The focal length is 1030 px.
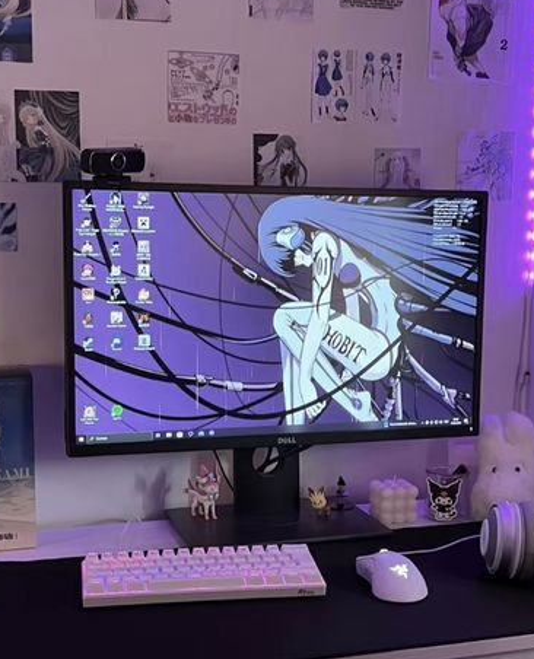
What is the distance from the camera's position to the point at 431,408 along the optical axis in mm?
1637

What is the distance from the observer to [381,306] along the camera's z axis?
160cm

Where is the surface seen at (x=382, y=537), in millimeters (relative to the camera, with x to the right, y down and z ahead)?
(178, 319, 1557)

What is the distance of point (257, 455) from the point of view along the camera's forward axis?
5.36 feet

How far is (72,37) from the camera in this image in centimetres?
156

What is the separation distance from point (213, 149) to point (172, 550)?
2.09 feet

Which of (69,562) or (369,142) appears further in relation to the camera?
(369,142)

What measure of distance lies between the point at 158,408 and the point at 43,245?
311mm

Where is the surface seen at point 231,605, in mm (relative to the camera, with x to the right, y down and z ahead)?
(-45, 350, 1279)

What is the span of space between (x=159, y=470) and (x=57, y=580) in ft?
1.12

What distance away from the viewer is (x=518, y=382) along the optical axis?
184 cm

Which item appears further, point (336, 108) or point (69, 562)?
point (336, 108)

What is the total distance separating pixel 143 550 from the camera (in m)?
1.43

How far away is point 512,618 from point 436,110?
2.88ft

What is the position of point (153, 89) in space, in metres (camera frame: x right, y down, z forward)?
(-0.17, -0.37, 1.61)

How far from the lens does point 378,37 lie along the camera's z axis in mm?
1714

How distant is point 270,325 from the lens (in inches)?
61.0

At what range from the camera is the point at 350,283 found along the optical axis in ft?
5.18

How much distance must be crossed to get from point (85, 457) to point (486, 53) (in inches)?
37.3

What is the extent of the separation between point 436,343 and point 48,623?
748 millimetres
